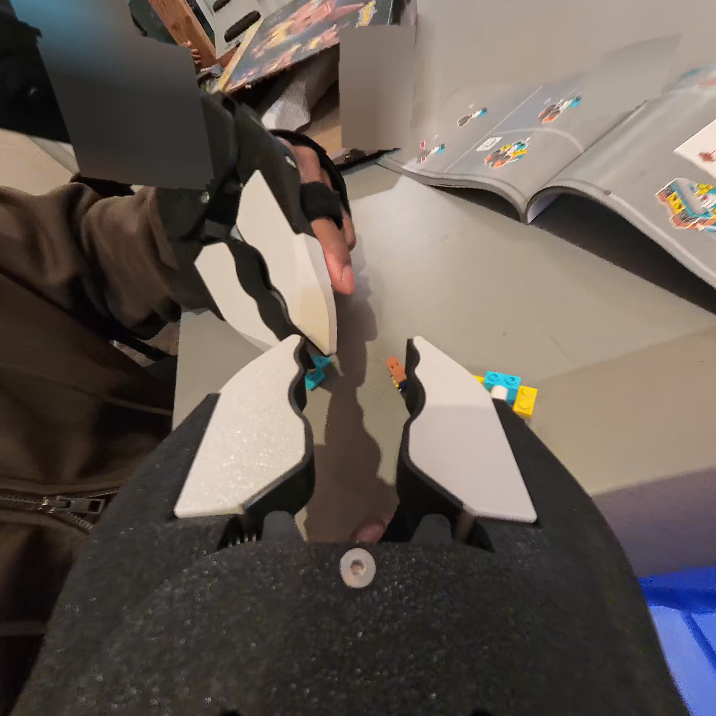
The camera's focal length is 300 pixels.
Of pixel 535,213 and the printed box at 294,35, which sits deeper in the scene? Format: JSON
Answer: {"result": "printed box at 294,35"}
How far away does the grey worktop at 503,290 sit from the point where this was shot in mm? Format: JSON
Answer: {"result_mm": 202}
Could you estimate how far pixel 198,426 is from the camera in mm? Format: JSON
Answer: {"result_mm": 80}
Am I right that pixel 651,195 is closer to the camera than pixel 173,11, or not? Format: JSON
Answer: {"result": true}
Find the distance between pixel 9,279 and the camera. Use mm. Format: JSON
Answer: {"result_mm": 264}
